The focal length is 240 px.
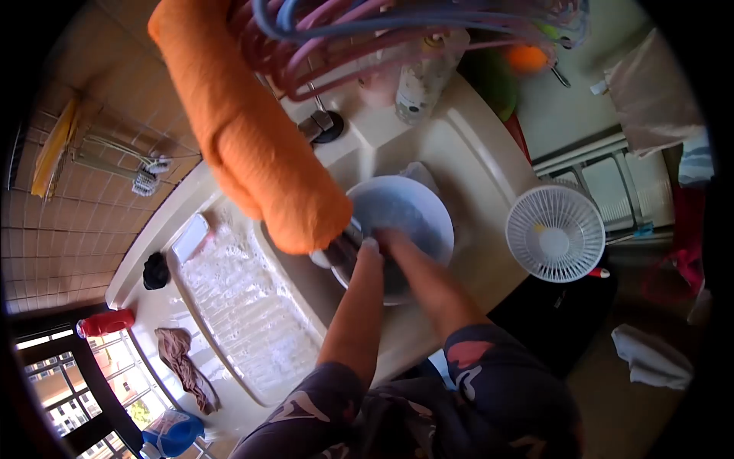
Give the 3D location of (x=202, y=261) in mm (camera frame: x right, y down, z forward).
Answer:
(-391, 62, 476)

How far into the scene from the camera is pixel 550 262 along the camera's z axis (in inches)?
14.11

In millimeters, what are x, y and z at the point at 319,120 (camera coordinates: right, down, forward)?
(-80, -216, 400)

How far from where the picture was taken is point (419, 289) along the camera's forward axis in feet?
1.303

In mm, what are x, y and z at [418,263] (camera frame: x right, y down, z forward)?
(108, 53, 446)

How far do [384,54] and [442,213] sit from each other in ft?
1.111

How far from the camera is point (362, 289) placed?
398mm

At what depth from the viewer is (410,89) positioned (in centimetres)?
32.6

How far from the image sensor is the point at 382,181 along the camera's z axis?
537mm

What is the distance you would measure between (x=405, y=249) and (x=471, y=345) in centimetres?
27.5

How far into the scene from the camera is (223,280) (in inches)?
18.47

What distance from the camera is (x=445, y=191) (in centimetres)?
62.6

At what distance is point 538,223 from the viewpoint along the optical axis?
33.9cm

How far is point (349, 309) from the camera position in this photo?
345mm

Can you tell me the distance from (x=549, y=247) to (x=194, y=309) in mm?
812

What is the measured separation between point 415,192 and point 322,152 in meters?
0.226
